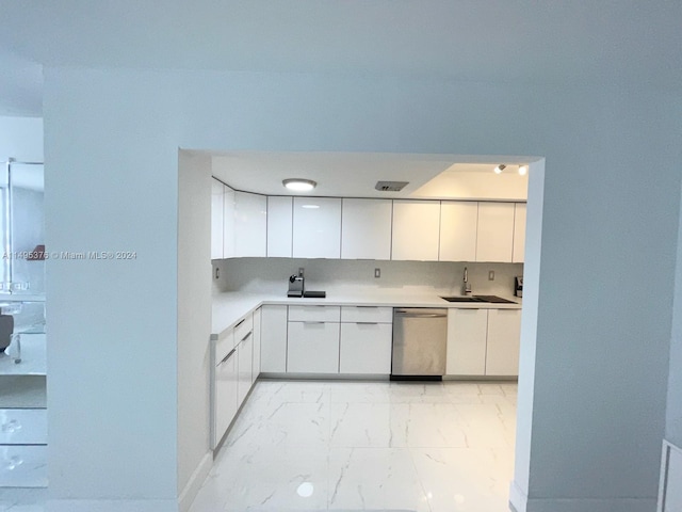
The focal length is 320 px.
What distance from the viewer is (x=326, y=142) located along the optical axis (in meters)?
1.62

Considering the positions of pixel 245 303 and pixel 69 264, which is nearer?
pixel 69 264

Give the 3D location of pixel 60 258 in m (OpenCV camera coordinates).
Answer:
(-1.39, 0.01, 1.57)

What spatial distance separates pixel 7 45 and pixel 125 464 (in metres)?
2.00

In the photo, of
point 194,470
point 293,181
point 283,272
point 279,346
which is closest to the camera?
point 194,470

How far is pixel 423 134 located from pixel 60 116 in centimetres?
179

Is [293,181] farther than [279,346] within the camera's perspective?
No

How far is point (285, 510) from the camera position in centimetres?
178

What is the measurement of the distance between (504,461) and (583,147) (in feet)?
6.87

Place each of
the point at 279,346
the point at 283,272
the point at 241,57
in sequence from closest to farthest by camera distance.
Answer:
the point at 241,57 < the point at 279,346 < the point at 283,272

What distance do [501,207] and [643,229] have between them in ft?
6.81

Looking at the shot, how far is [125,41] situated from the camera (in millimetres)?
1337

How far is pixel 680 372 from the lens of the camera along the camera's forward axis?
65.5 inches

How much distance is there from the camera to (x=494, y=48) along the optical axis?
4.34 ft

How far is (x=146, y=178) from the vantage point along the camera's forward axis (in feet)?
5.19

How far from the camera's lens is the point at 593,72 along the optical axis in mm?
1497

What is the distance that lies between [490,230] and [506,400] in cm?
180

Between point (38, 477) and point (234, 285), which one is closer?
point (38, 477)

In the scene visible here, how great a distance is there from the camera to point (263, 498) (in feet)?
6.11

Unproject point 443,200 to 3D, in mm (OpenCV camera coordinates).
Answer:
(1184, -644, 3670)

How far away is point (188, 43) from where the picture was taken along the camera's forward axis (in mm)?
1341

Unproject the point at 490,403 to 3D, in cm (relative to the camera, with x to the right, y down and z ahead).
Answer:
(145, 143, 309)

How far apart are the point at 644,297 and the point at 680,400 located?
571 millimetres
